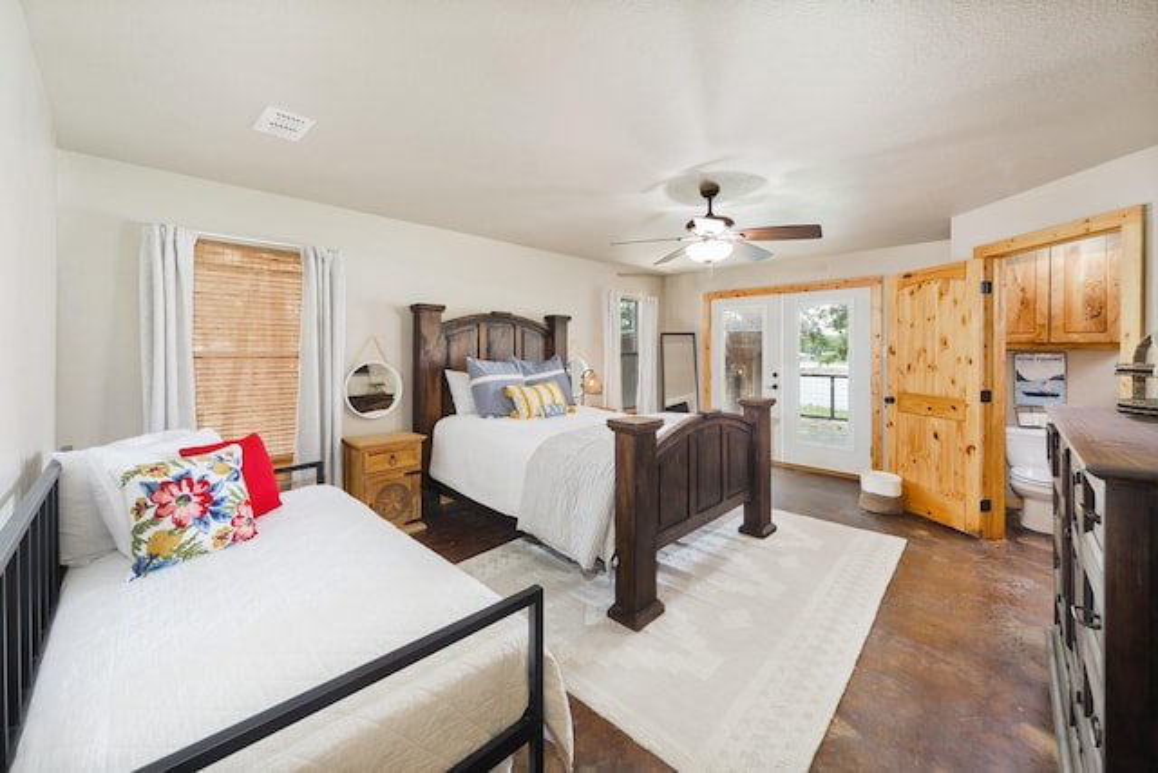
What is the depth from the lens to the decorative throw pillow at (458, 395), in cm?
398.4
